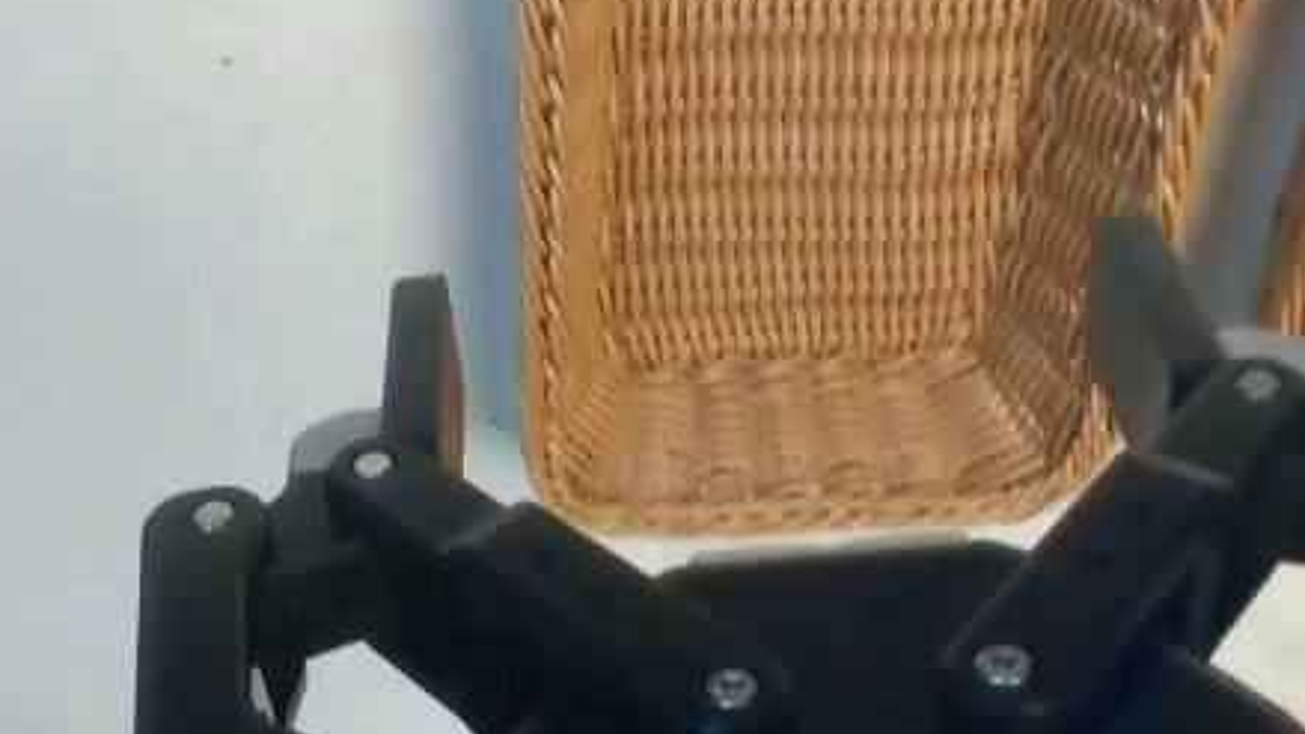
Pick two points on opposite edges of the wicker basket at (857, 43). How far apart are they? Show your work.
Actual size: about 19.4 cm
Edges: (524, 160), (1193, 160)
Size in pixels = 1193 - 524 = 669 px
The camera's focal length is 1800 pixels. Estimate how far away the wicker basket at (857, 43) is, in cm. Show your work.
Distance from the camera = focal length * actual size / size in pixels = 1800 * 19.4 / 669 = 52.2 cm
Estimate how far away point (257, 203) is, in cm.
58.7
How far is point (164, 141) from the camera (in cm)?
57.0
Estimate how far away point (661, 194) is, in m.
0.580
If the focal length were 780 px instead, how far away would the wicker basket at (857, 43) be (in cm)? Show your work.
Distance from the camera = focal length * actual size / size in pixels = 780 * 19.4 / 669 = 22.6 cm
